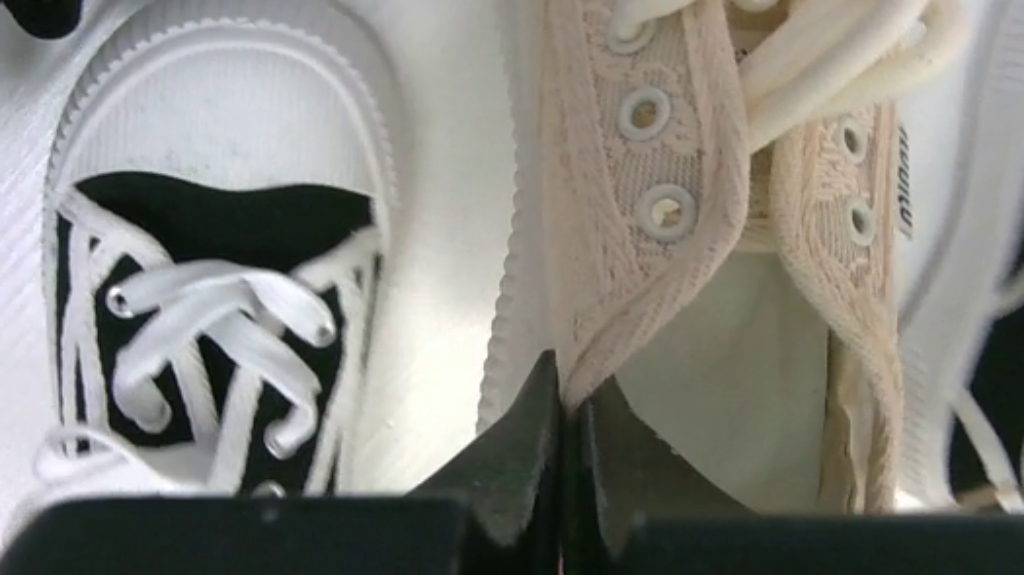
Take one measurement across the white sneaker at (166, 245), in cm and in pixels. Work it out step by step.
Physical span ~ 8.3 cm
Opposite edges: (45, 239), (380, 256)
Span in the image = sqrt((380 - 45)**2 + (256 - 239)**2) = 335 px
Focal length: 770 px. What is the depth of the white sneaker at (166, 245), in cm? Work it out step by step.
Distance from the camera = focal length * physical span / span in the image = 770 * 8.3 / 335 = 19.1 cm
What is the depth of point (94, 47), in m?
0.210
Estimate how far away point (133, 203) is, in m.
0.188
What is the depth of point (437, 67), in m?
0.233
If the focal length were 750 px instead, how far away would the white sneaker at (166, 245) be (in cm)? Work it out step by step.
Distance from the camera = focal length * physical span / span in the image = 750 * 8.3 / 335 = 18.6 cm
